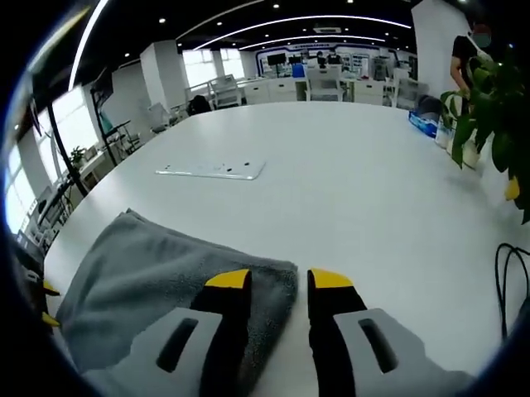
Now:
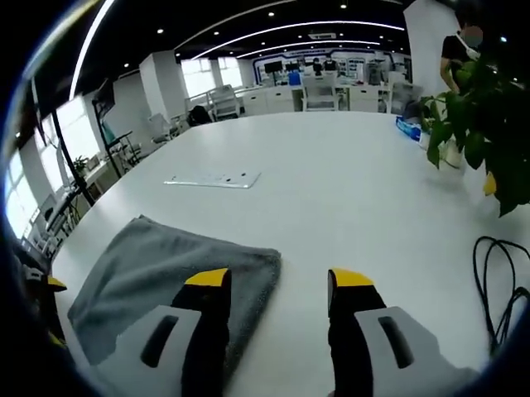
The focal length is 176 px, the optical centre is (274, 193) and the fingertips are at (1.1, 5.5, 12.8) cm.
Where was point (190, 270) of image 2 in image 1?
[178, 284]
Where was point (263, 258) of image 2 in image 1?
[276, 273]
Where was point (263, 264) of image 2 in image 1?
[275, 281]
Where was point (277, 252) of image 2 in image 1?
[294, 266]
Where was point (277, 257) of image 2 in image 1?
[293, 273]
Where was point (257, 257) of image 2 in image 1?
[267, 271]
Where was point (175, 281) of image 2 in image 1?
[161, 296]
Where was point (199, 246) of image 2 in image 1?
[191, 251]
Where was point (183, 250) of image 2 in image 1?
[171, 255]
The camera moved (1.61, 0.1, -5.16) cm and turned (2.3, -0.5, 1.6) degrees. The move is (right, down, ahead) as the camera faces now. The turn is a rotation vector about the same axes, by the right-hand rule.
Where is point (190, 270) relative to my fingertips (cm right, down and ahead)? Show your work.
In image 1: (178, 284)
Lens distortion: too large to triangulate
Depth by eye ≈ 18.7 cm
Right of the camera ≈ -10.6 cm
Down from the camera ≈ 9.8 cm
From the fingertips = (right, down, depth) - fingertips = (-10.6, 9.8, 18.7) - (1.1, 5.5, 12.8) = (-11.7, 4.3, 5.9) cm
Between the fingers? no
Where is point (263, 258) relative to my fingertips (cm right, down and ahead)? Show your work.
In image 1: (276, 273)
Lens distortion: small
With the camera's turn undone = (276, 273) rotated by (-2.3, 0.5, -1.6) degrees = (280, 282)
Parallax in y = 282 - 258 = 24 px
Pixels from centre = 282 - 193 = 89 px
Depth = (focal length × move down - pixels from centre × move ahead) / parallax = (176 × 0.1 - 89 × (-5.16)) / 24 = (17.6 - (-459.24)) / 24 = 476.84 / 24 = 19.9 cm
Right of the camera ≈ -1.3 cm
Down from the camera ≈ 7.8 cm
From the fingertips = (right, down, depth) - fingertips = (-1.3, 7.8, 19.9) - (1.1, 5.5, 12.8) = (-2.4, 2.3, 7.1) cm
Between the fingers? no
